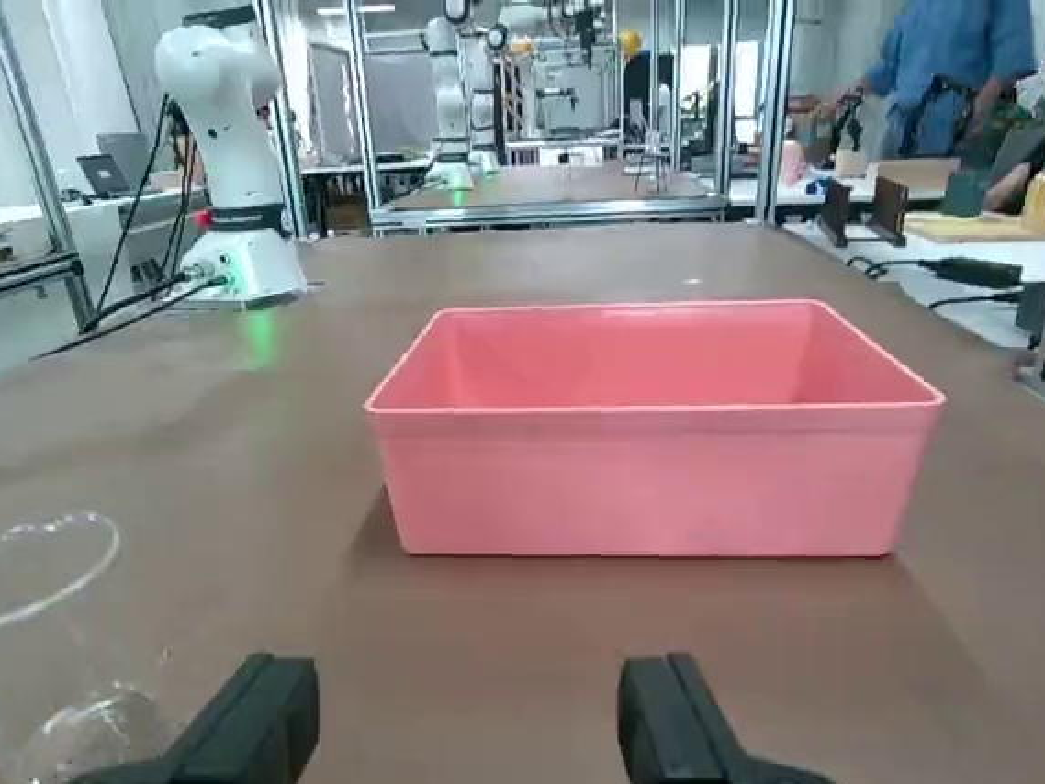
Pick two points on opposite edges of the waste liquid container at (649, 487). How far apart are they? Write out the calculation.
Real size: about 30.3 cm
Opposite edges: (373, 428), (932, 428)
Apparent size = 932 - 373 = 559 px
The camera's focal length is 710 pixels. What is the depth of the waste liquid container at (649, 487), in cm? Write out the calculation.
Depth = focal length * real size / apparent size = 710 * 30.3 / 559 = 38.5 cm
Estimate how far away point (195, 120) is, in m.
1.023
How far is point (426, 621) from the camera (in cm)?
38.9
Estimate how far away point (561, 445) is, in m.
0.397
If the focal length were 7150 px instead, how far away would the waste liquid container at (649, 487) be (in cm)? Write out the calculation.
Depth = focal length * real size / apparent size = 7150 * 30.3 / 559 = 387.6 cm
